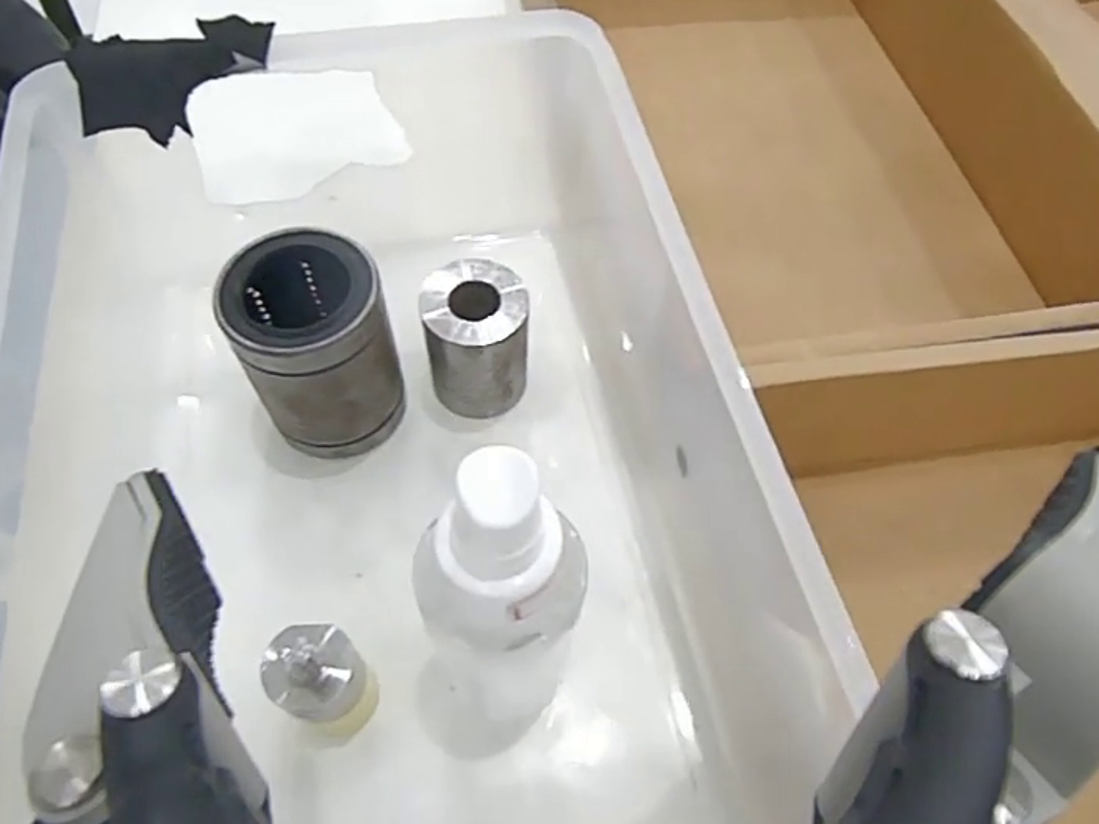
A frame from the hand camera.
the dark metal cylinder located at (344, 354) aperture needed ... 46 millimetres
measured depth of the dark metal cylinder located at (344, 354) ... 236 millimetres
